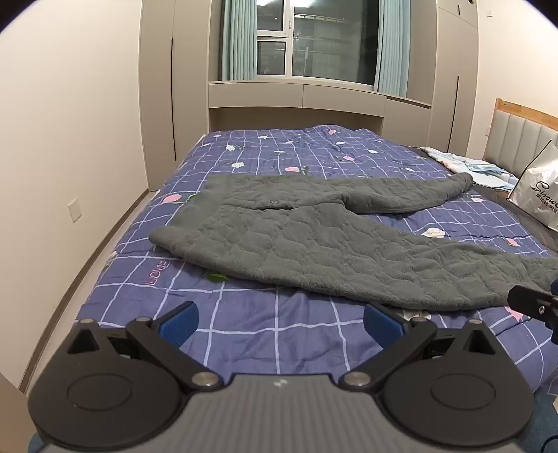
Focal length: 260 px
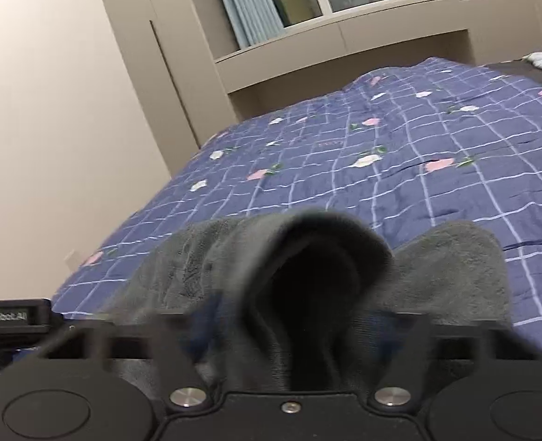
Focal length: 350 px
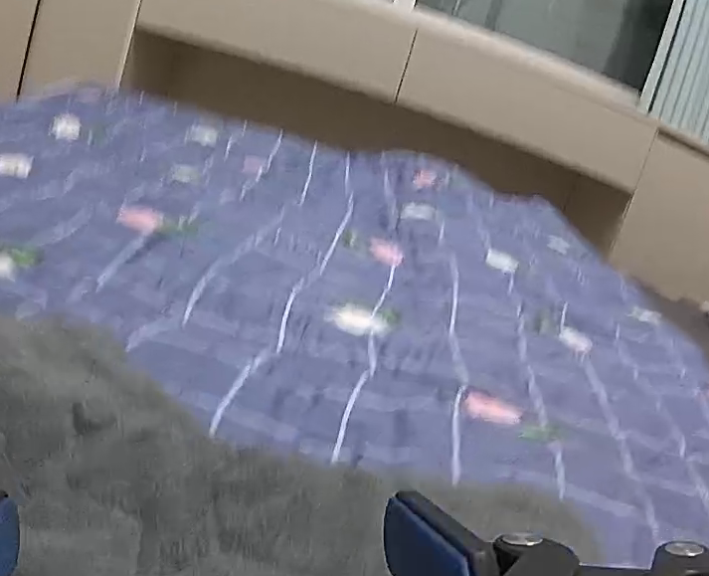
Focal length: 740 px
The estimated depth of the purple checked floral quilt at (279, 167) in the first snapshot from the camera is 73.5 cm.
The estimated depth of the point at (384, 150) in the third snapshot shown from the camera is 195.1 cm.
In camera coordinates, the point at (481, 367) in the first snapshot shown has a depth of 5.0 cm.
